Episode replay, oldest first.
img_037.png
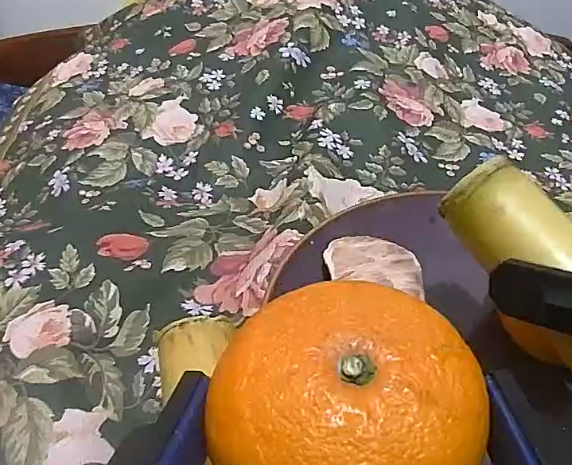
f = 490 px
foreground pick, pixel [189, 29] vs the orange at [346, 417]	the orange at [346, 417]
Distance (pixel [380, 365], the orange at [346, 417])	1.3 cm
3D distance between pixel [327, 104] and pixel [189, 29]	19.7 cm
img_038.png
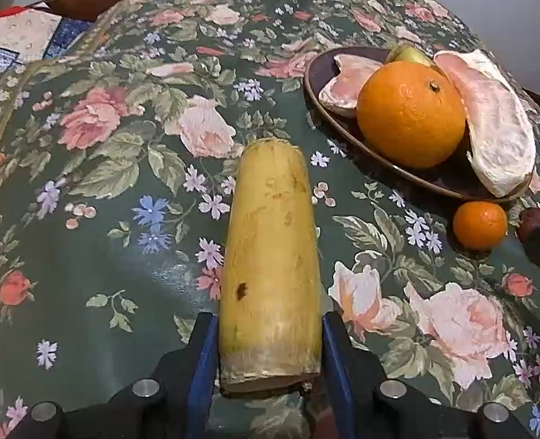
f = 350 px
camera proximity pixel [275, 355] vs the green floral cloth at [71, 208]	pixel [275, 355]
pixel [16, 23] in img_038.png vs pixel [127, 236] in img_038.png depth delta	43.3 cm
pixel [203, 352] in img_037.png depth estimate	15.9 cm
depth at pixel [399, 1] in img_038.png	47.8 cm
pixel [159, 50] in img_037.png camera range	45.2 cm
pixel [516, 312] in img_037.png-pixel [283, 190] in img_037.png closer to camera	pixel [516, 312] in img_037.png
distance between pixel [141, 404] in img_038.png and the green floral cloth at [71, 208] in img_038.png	10.4 cm
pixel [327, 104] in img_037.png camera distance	35.8 cm
